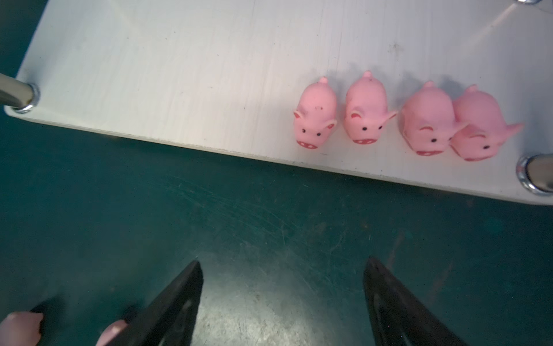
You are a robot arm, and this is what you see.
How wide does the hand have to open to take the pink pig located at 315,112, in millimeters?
33 mm
